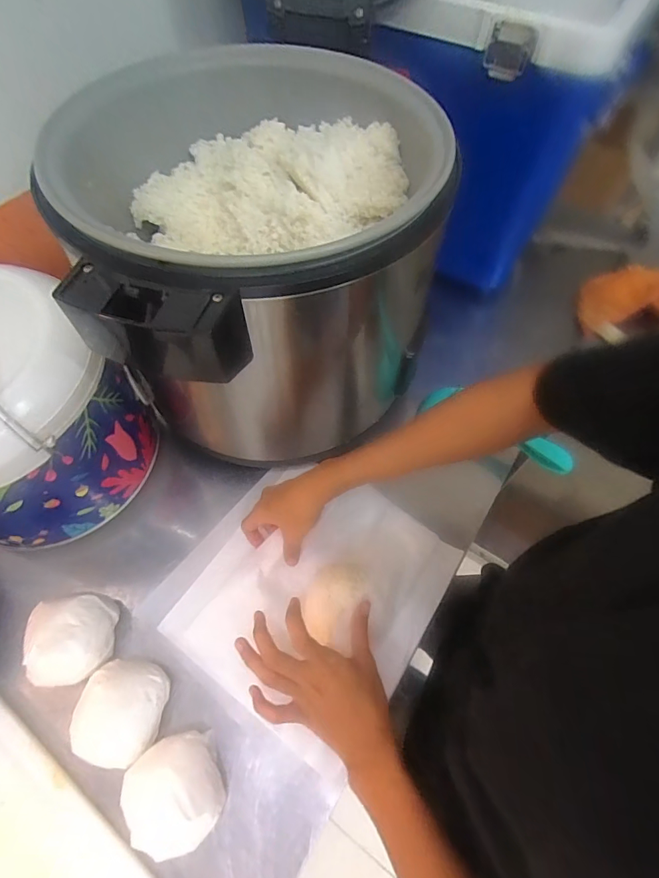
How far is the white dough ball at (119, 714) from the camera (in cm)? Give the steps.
Edges: (136, 659), (101, 768)
True size ≈ 11.2 cm
Apparent size = sqrt((136 - 101)^2 + (768 - 659)^2) = 114 px
Focal length ≈ 420 px
Depth = focal length * true size / apparent size = 420 * 11.2 / 114 = 41.3 cm
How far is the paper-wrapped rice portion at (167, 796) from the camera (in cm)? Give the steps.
Edges: (174, 734), (174, 859)
True size ≈ 11.2 cm
Apparent size = 859 - 734 = 125 px
Depth = focal length * true size / apparent size = 420 * 11.2 / 125 = 37.6 cm
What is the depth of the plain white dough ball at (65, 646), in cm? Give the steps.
Edges: (23, 640), (115, 640)
True size ≈ 9.7 cm
Apparent size = 115 - 23 = 92 px
Depth = focal length * true size / apparent size = 420 * 9.7 / 92 = 44.3 cm
